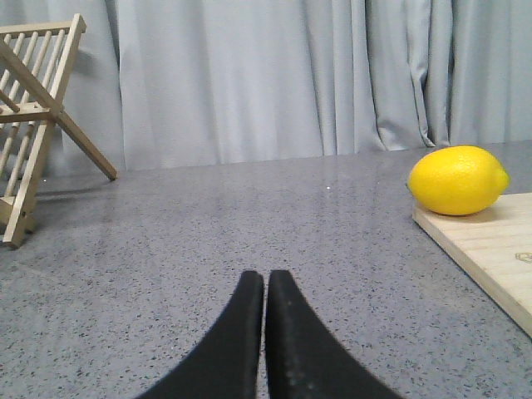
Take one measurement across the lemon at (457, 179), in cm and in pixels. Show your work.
Physical span: about 6.6 cm
Edge pixels: (442, 149), (474, 212)
Span in the image = sqrt((474 - 442)^2 + (212 - 149)^2) = 71 px
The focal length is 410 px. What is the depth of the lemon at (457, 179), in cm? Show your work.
Distance = focal length * physical span / span in the image = 410 * 6.6 / 71 = 38.1 cm
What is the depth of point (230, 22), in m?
0.729
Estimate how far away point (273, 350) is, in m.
0.098
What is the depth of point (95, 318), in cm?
32.0
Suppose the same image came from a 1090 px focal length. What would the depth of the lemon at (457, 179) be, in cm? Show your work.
Distance = focal length * physical span / span in the image = 1090 * 6.6 / 71 = 101.3 cm
